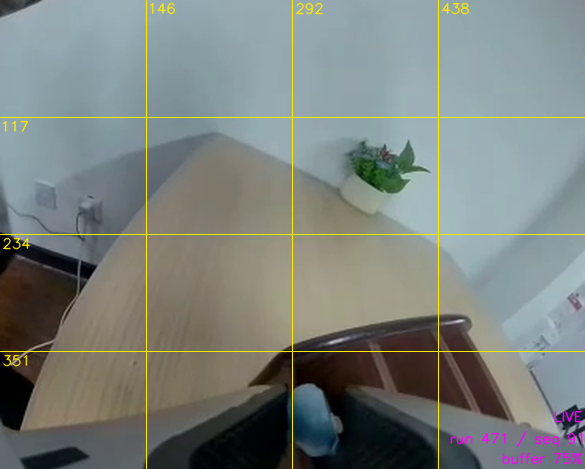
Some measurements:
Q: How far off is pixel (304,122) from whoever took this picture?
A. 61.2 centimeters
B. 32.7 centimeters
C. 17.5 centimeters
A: A. 61.2 centimeters
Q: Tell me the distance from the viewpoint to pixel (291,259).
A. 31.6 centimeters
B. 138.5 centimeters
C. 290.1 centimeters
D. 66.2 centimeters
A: A. 31.6 centimeters
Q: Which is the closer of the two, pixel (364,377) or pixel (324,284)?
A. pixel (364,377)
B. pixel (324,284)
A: A. pixel (364,377)
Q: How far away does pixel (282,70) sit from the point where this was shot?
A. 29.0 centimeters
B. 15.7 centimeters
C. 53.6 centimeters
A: C. 53.6 centimeters
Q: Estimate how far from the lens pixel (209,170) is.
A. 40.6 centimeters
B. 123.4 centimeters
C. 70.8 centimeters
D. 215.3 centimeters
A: A. 40.6 centimeters
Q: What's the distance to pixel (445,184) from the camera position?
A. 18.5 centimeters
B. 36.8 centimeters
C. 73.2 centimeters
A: C. 73.2 centimeters
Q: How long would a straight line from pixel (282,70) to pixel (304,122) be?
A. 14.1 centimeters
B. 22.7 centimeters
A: A. 14.1 centimeters
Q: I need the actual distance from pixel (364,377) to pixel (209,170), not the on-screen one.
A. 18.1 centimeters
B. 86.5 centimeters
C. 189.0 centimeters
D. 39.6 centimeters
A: D. 39.6 centimeters
